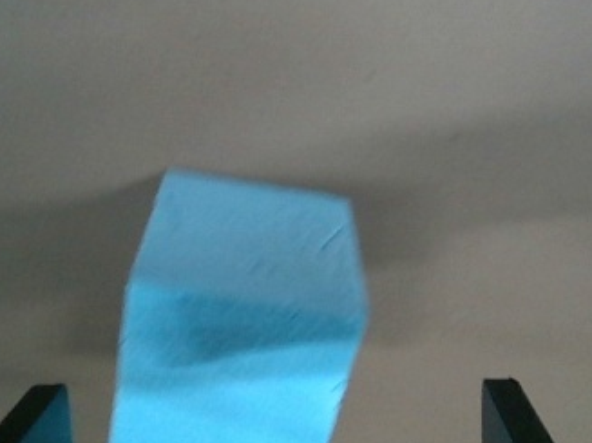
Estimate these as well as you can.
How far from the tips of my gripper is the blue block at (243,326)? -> About 0.7 in from the blue block at (243,326).
